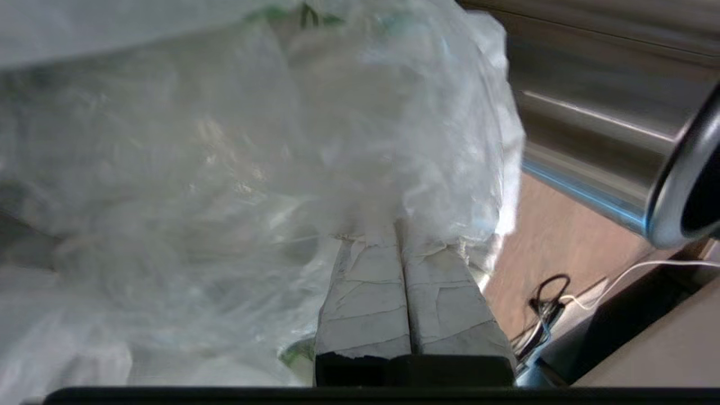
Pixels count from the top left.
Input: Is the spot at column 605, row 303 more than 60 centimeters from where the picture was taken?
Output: Yes.
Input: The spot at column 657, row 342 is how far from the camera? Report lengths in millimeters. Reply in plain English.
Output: From the lens, the spot at column 657, row 342 is about 1190 millimeters away.
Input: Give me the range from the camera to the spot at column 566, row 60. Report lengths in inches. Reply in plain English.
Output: The distance between the lens and the spot at column 566, row 60 is 10 inches.
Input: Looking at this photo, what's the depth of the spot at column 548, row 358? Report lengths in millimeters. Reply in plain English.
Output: The z-distance from the camera to the spot at column 548, row 358 is 1307 millimeters.
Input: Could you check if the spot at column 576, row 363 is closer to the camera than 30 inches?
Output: No.
